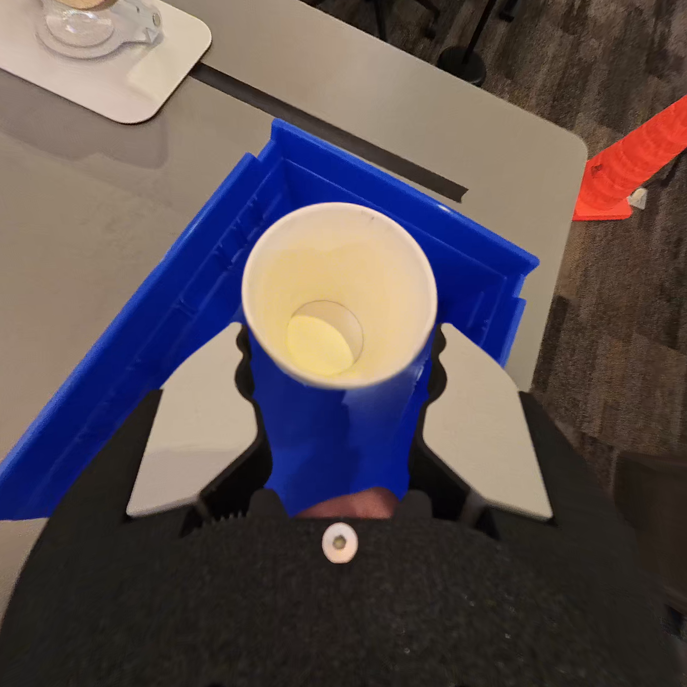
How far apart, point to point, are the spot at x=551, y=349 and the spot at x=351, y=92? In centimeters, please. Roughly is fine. 117 centimeters
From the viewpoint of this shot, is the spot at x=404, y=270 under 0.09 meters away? no
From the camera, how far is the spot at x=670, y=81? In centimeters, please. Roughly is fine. Depth: 156 centimeters.
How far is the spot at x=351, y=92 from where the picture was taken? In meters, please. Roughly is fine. The depth is 0.35 meters.
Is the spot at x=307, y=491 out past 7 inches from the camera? yes
